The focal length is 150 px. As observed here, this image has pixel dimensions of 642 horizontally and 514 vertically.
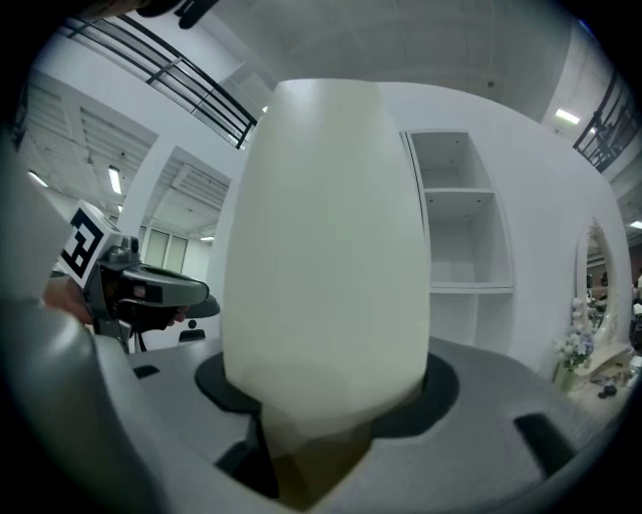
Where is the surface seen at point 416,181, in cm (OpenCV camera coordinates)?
(32.7, -24.5, 44.2)

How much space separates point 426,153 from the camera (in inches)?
21.08

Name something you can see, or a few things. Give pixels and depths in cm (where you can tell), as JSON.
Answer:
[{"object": "slab", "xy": [326, 252]}, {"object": "shelf", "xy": [456, 242], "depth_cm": 53.0}]

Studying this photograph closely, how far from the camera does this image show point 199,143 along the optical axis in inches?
50.42

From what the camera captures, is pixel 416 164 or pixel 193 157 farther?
pixel 193 157

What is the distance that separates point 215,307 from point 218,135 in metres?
2.125

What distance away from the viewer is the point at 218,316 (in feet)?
2.866

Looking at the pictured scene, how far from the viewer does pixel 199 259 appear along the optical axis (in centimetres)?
525.9

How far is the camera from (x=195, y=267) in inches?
205.00

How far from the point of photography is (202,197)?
7.770 feet

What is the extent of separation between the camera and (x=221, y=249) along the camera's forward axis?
1.404 meters

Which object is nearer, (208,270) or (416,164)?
(416,164)

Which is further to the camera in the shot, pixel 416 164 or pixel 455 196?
pixel 416 164

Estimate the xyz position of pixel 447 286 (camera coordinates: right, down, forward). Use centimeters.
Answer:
(35.6, 9.6, 34.9)

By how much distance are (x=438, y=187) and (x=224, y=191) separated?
9.486 ft

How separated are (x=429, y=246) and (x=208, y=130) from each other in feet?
8.276

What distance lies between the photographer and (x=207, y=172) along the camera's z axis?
5.264ft

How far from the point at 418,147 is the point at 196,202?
3708 mm
